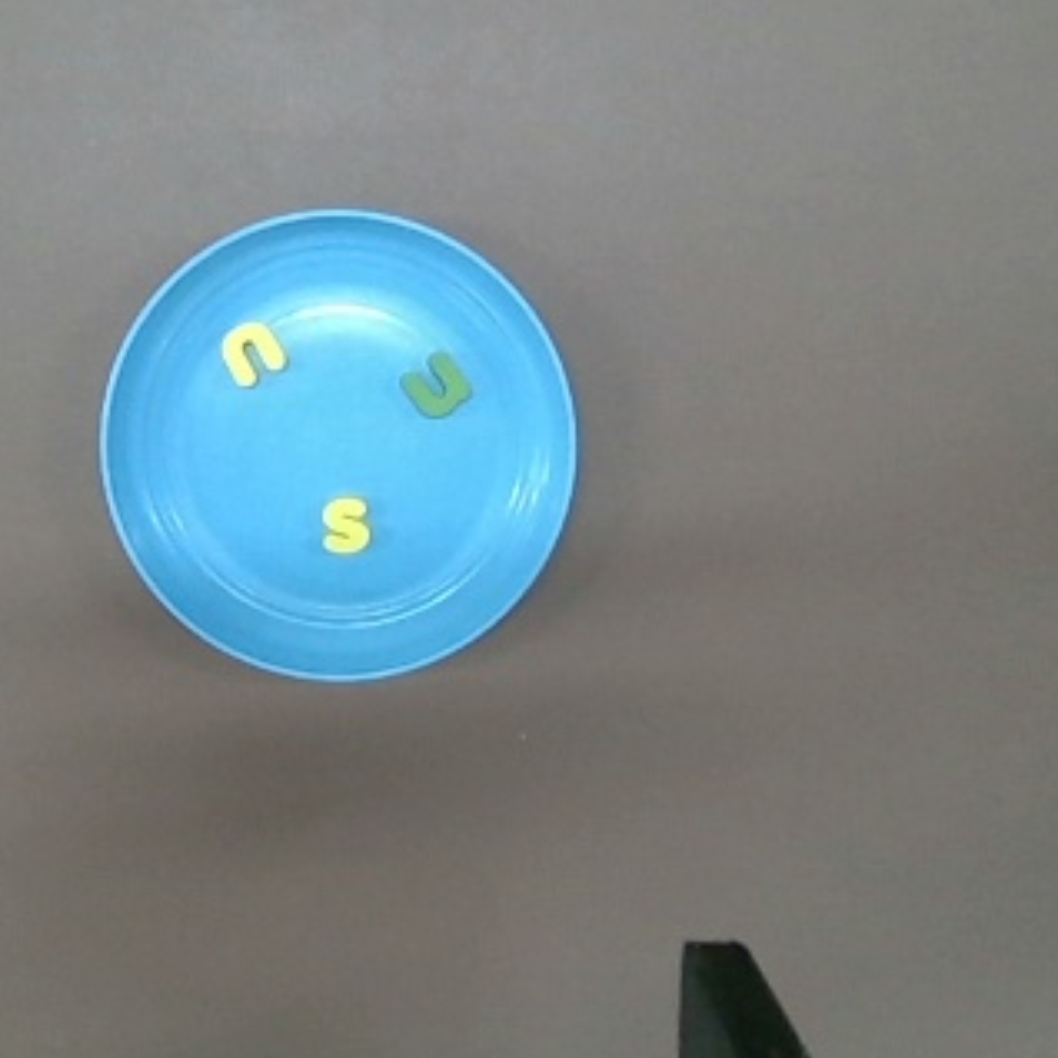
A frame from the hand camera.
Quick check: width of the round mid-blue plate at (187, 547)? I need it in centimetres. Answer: 19.7 cm
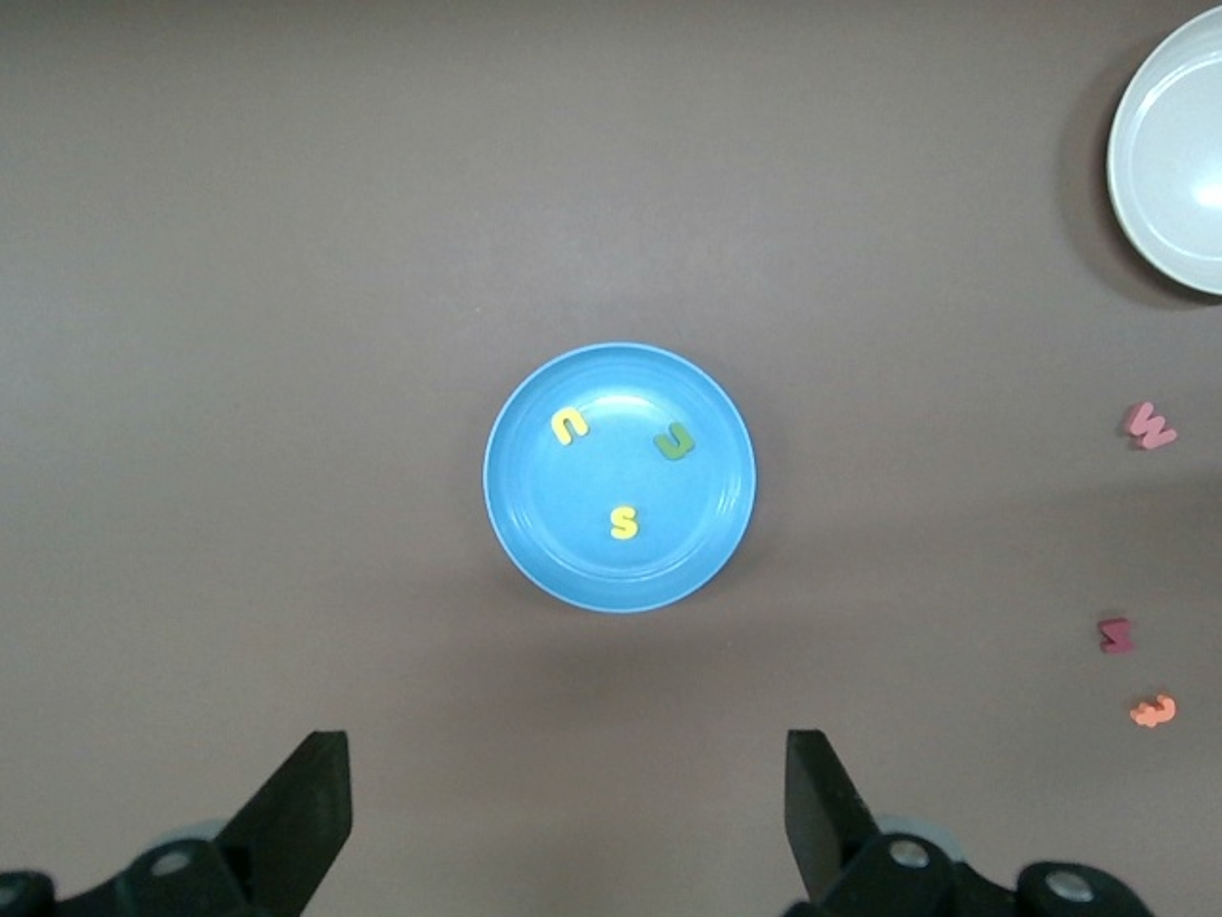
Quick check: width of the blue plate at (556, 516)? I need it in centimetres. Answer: 19.7 cm
